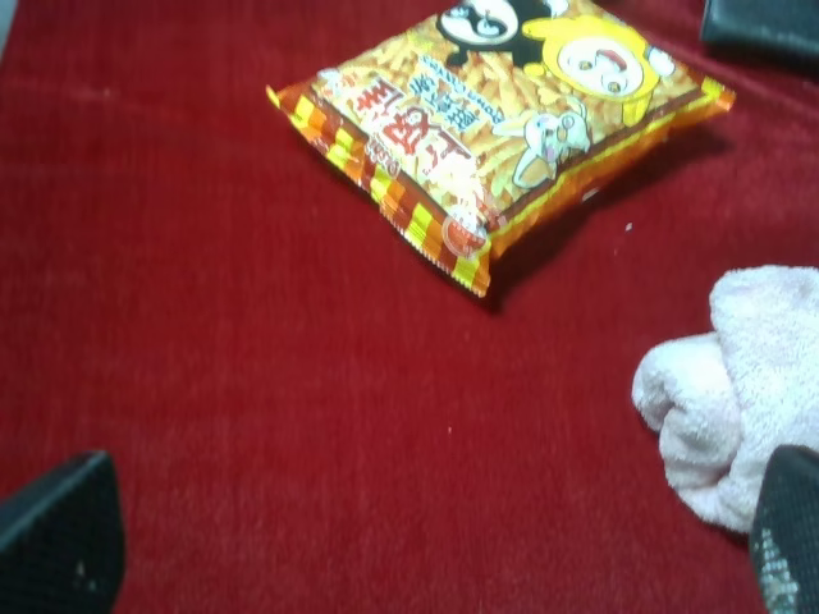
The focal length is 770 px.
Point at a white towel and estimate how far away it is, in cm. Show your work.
Pixel: (730, 393)
Edge pixels: (725, 275), (725, 526)
Size in the image = 526 - 275 = 251 px
Real size: about 10.7 cm
Depth = focal length * real size / size in the image = 770 * 10.7 / 251 = 32.8 cm
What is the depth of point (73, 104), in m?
0.46
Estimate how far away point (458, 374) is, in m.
0.39
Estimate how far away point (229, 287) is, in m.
0.41
